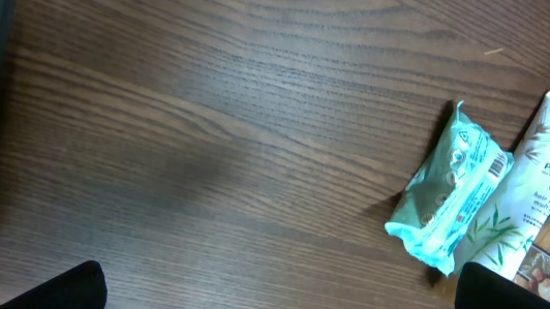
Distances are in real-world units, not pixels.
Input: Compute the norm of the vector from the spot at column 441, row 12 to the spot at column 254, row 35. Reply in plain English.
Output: ~15.1 cm
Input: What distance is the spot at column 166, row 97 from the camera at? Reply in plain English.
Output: The camera is 23.0 cm from the spot at column 166, row 97.
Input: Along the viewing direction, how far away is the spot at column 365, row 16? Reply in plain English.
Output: That's 25.0 cm.
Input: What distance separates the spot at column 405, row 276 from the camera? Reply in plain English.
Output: Depth: 30.9 cm.
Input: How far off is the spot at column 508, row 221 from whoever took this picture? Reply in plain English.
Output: It's 28.2 cm away.
